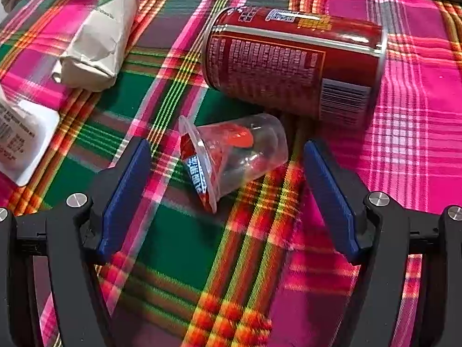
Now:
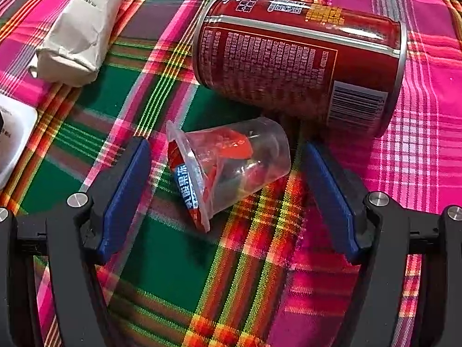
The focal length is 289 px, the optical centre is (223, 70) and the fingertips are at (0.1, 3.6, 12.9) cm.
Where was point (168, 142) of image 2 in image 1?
[181, 136]
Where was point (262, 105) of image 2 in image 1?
[263, 104]
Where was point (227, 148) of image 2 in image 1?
[231, 138]
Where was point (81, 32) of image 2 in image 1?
[100, 42]
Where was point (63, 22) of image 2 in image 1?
[84, 33]
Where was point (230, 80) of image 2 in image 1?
[234, 81]
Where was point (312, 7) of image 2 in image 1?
[304, 15]
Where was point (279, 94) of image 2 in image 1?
[277, 92]
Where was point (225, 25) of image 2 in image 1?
[229, 34]
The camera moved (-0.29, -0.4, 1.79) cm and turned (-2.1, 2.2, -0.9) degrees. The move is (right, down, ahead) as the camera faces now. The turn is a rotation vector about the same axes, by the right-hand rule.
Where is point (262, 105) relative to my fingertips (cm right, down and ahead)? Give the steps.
Same point in image 1: (263, 104)
Lens distortion: too large to triangulate
Depth: about 12.0 cm
Right of the camera = (x - centre x) * depth / focal length = (262 - 223) * 12.0 / 289 = 1.6 cm
Down from the camera = (y - centre y) * depth / focal length = (105 - 70) * 12.0 / 289 = 1.5 cm
Offset = (right, down, depth) - fingertips = (1.6, 1.5, 12.0) - (0.1, 3.6, 12.9) = (1.5, -2.1, -0.9) cm
Between the fingers? no
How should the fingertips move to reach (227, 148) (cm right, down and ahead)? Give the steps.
Same point in image 1: (231, 138)
Lens distortion: small
With the camera's turn undone = (231, 138) rotated by (2.1, -2.2, 0.9) degrees = (219, 127)
Shift in y = 127 - 148 = -21 px
Pixels from centre = 127 - 70 = 57 px
Depth = (focal length * move down - pixels from centre * move ahead) / shift = (289 * (-0.4) - 57 * 1.79) / (-21) = (-115.6 - 102.03) / (-21) = -217.63 / (-21) = 10.4 cm
Right of the camera = (x - centre x) * depth / focal length = (227 - 223) * 10.4 / 289 = 0.1 cm
Down from the camera = (y - centre y) * depth / focal length = (148 - 70) * 10.4 / 289 = 2.8 cm
Offset = (right, down, depth) - fingertips = (0.1, 2.8, 10.4) - (0.1, 3.6, 12.9) = (0.0, -0.8, -2.5) cm
Between the fingers? maybe
